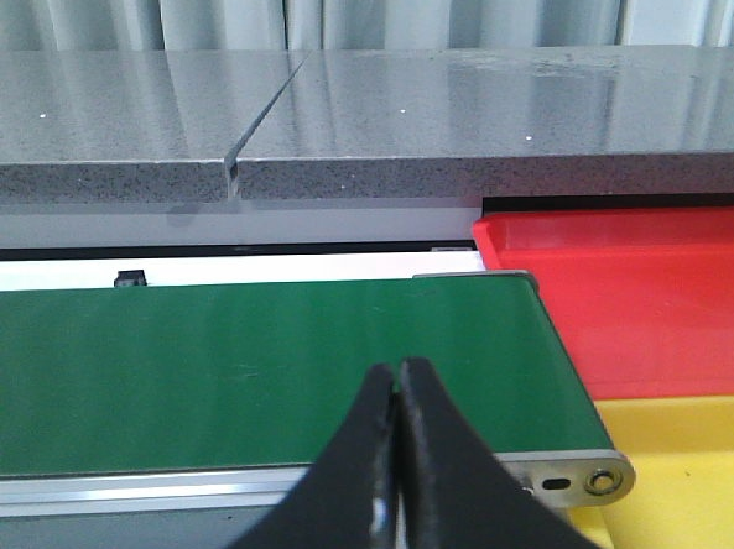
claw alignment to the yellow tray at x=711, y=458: Right: 0.170 metres / down: 0.157 metres.
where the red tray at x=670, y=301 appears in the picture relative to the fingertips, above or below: Above.
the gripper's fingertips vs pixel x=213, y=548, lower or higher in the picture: Higher.
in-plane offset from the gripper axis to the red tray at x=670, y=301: Right: 0.214 metres / down: 0.142 metres.
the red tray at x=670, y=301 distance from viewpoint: 0.485 metres.
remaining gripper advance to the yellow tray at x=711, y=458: 0.177 metres.
